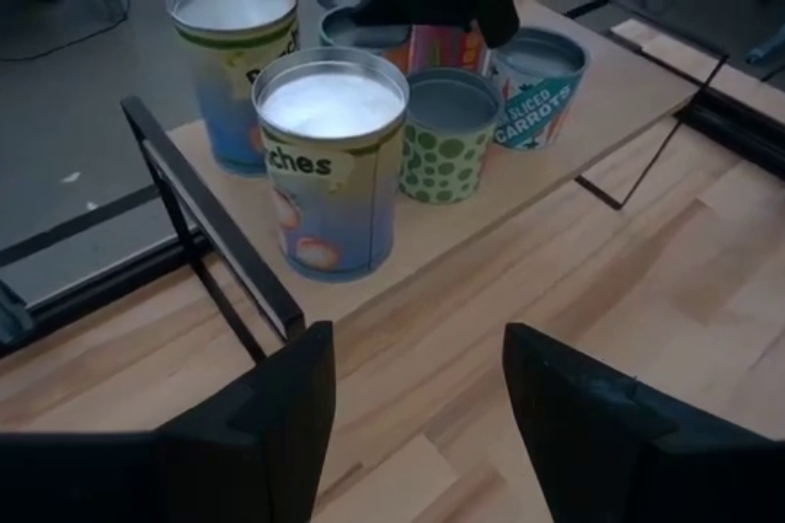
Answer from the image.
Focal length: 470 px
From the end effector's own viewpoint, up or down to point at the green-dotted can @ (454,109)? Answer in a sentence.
Going by the hand-eye camera, the hand must shift toward the green-dotted can @ (454,109) up.
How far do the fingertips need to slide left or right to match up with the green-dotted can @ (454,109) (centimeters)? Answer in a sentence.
To be in line with the green-dotted can @ (454,109), the fingertips should slide 3.0 cm to the right.
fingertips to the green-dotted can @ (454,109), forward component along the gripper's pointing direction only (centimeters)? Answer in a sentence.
Projected onto the approach axis, the distance from the fingertips to the green-dotted can @ (454,109) comes to 19.0 cm.
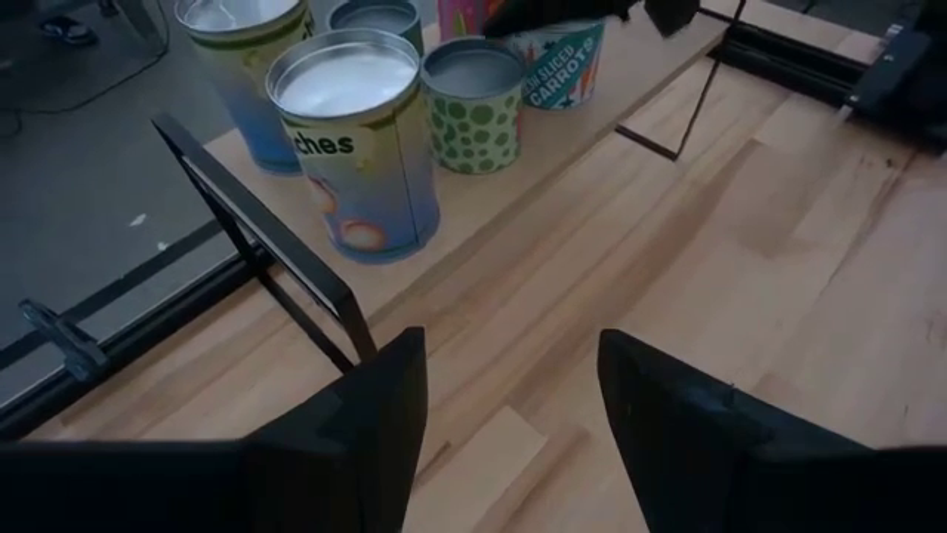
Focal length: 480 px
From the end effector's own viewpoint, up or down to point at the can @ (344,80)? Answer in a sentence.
Going by the hand-eye camera, the hand must shift toward the can @ (344,80) up.
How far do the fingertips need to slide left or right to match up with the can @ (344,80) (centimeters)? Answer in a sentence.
To be in line with the can @ (344,80), the fingertips should slide 6.8 cm to the left.
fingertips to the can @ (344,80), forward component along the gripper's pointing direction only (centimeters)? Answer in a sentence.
Projected onto the approach axis, the distance from the fingertips to the can @ (344,80) comes to 12.8 cm.
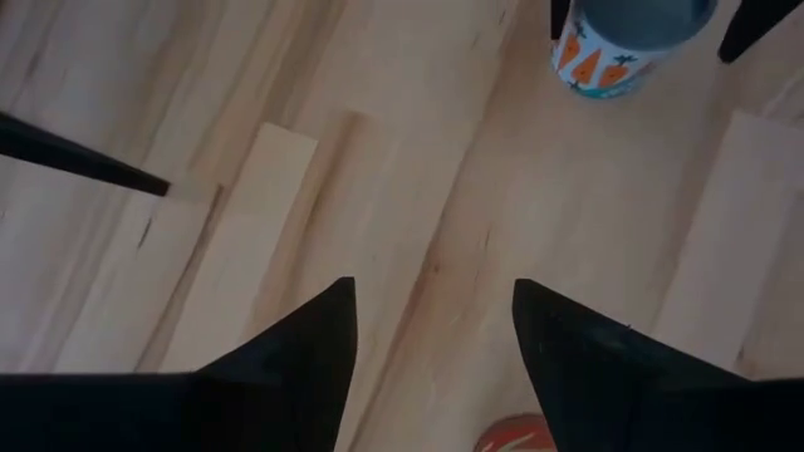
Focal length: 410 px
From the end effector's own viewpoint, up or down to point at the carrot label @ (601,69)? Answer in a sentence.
Going by the hand-eye camera, the hand must shift toward the carrot label @ (601,69) up.
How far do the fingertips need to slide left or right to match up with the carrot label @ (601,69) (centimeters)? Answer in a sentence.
To be in line with the carrot label @ (601,69), the fingertips should slide 9.4 cm to the right.
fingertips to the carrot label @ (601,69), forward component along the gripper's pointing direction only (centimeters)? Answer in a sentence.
Projected onto the approach axis, the distance from the fingertips to the carrot label @ (601,69) comes to 13.5 cm.
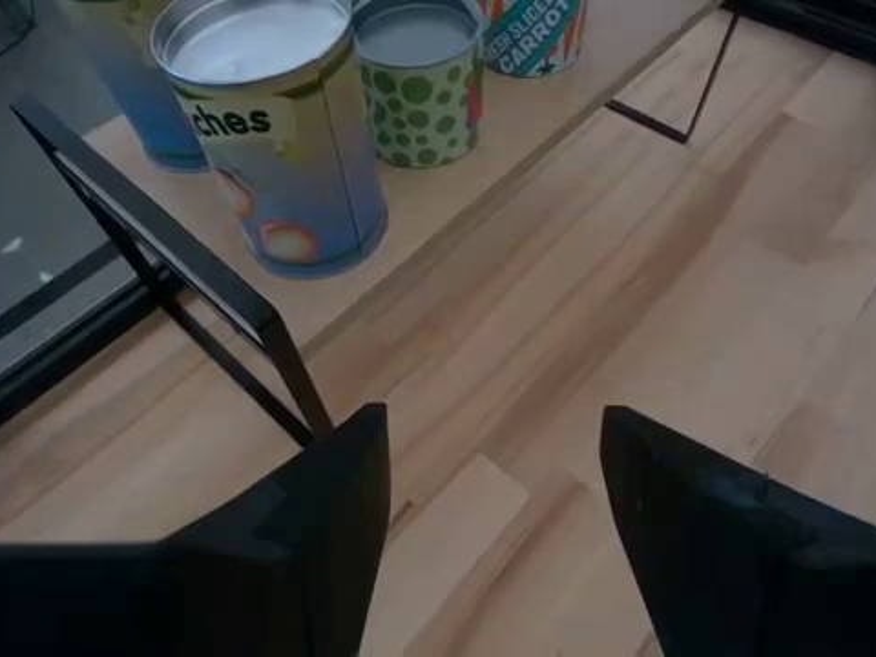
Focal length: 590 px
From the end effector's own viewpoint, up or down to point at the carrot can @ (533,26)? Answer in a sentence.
Going by the hand-eye camera, the hand must shift toward the carrot can @ (533,26) up.
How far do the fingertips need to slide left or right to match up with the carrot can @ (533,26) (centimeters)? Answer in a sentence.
To be in line with the carrot can @ (533,26), the fingertips should slide 3.2 cm to the right.
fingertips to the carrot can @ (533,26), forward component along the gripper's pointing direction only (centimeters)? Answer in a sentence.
Projected onto the approach axis, the distance from the fingertips to the carrot can @ (533,26) comes to 24.2 cm.
